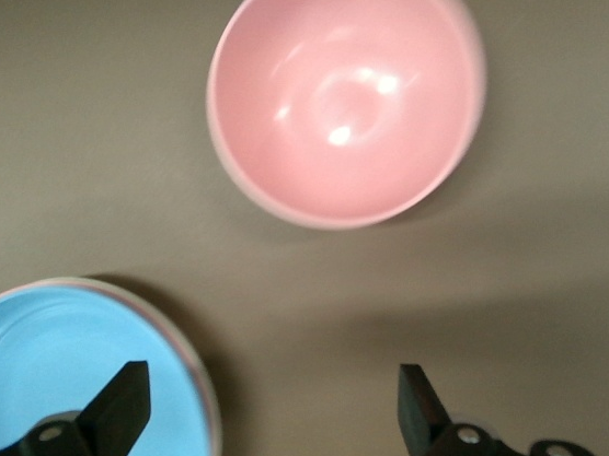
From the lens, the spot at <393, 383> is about 27.1 cm away.
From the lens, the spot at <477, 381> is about 26.1 cm away.
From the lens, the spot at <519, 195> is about 25.0 cm away.
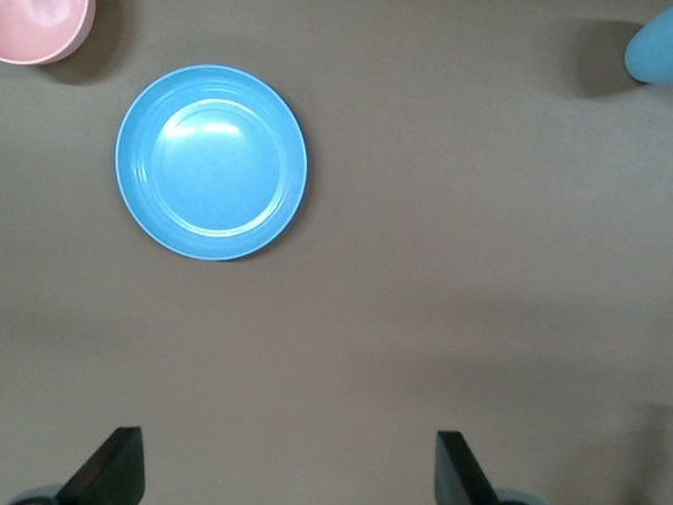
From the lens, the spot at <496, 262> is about 55.0 cm away.
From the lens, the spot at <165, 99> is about 51.2 cm away.
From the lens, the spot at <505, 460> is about 58.5 cm away.
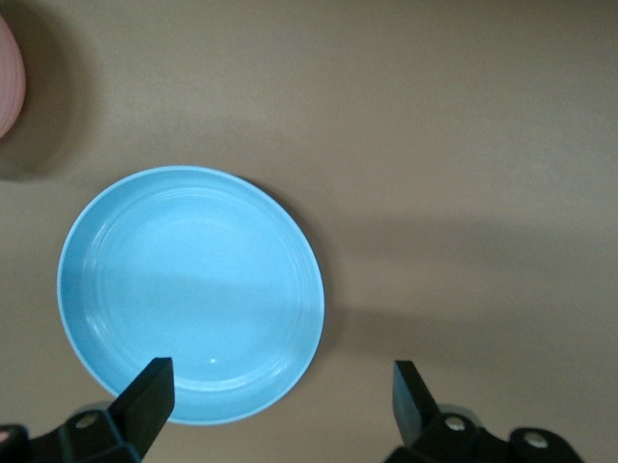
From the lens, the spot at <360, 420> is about 30.5 cm away.
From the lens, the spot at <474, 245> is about 27.7 cm away.
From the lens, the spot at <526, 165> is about 26.6 cm away.
